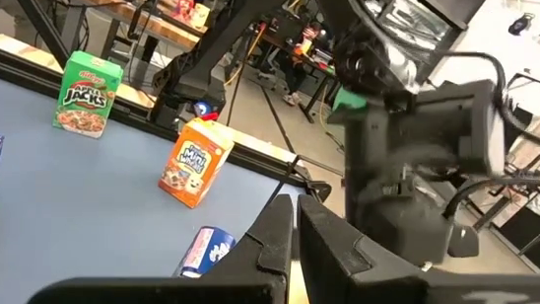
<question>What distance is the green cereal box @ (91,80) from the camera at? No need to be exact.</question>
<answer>0.51 metres</answer>
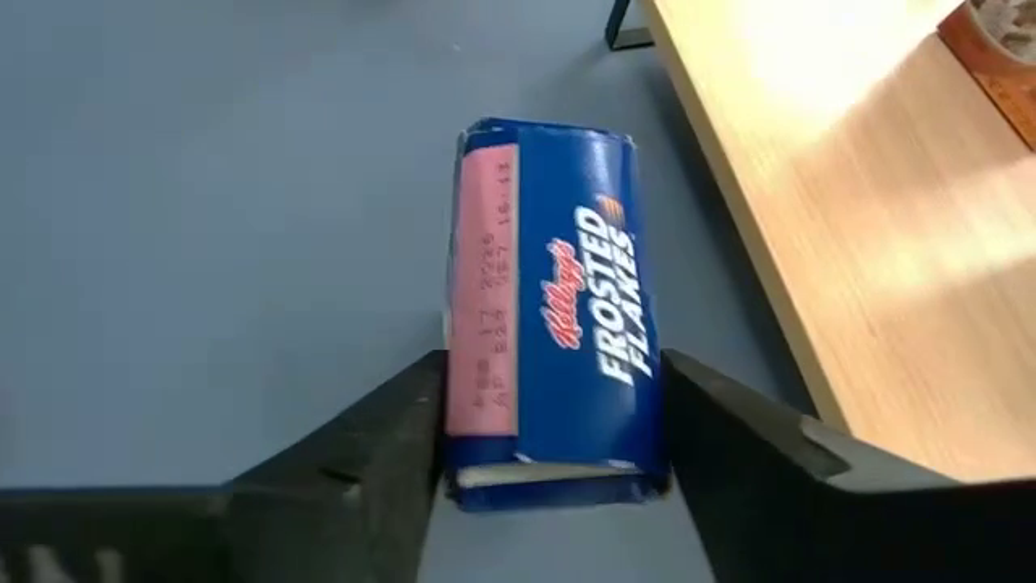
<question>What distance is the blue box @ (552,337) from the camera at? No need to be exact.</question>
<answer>0.09 metres</answer>
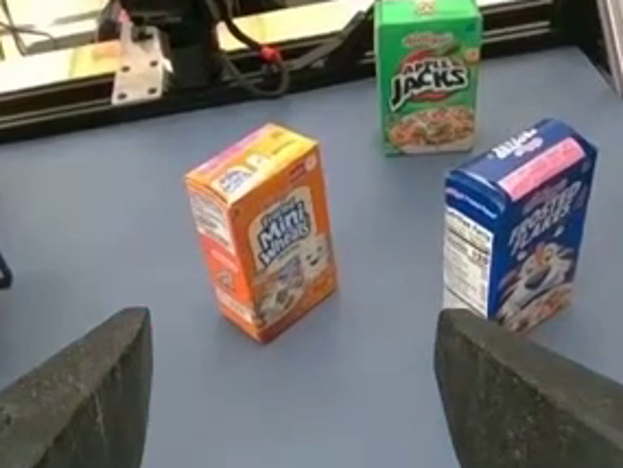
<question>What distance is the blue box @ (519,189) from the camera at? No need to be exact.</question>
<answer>0.35 metres</answer>
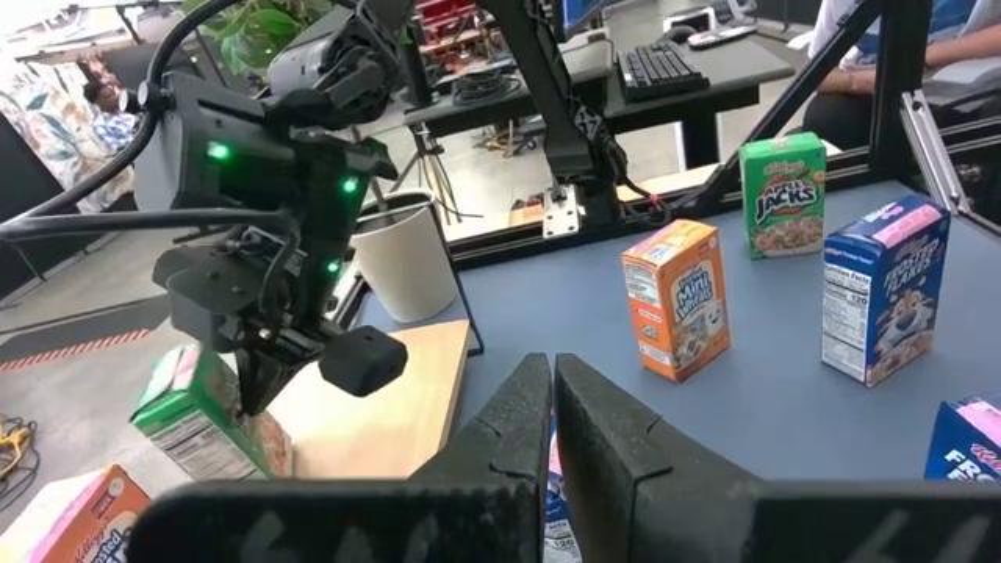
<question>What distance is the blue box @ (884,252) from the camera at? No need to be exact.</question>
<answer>0.33 metres</answer>
